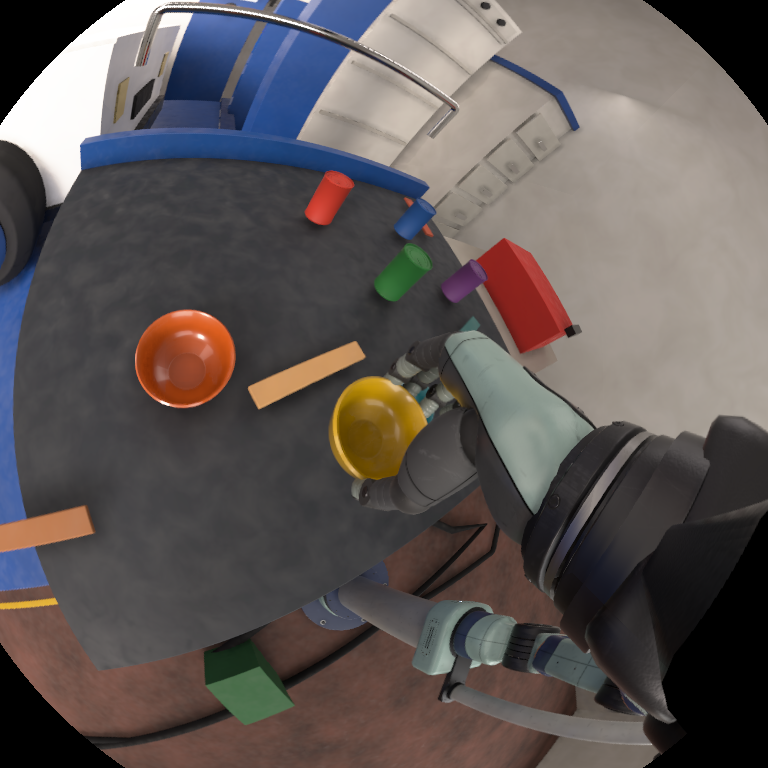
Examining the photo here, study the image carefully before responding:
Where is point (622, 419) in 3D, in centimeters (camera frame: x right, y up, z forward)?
(177.8, -26.5, 153.7)

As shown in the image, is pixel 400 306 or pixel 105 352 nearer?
pixel 105 352

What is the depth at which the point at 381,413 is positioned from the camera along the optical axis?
22.4 centimetres

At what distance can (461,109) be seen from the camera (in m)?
1.412

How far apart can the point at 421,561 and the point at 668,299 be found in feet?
7.689

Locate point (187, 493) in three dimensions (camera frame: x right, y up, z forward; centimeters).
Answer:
(-21.8, -12.1, 23.9)

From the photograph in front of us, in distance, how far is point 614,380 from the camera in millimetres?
1555

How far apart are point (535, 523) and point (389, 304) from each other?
517mm

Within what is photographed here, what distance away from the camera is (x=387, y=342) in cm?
49.4

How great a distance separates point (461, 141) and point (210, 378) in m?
2.405

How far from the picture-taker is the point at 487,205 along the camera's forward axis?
6.533 feet

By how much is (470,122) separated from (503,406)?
251.9cm

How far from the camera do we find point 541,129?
1.158 metres

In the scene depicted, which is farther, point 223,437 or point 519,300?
point 519,300

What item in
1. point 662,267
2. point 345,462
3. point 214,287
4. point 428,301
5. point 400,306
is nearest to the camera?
point 345,462

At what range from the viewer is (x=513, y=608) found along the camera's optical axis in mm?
1588

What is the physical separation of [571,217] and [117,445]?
8.259 ft

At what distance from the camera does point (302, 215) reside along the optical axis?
0.502 m

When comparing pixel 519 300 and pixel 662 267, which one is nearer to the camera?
pixel 519 300

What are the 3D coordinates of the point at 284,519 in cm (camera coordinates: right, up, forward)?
(-11.9, -16.1, 29.1)

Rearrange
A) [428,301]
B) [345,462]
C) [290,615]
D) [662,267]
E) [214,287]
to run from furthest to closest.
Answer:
1. [662,267]
2. [290,615]
3. [428,301]
4. [214,287]
5. [345,462]

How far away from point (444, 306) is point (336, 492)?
0.498 meters

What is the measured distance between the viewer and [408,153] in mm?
1929
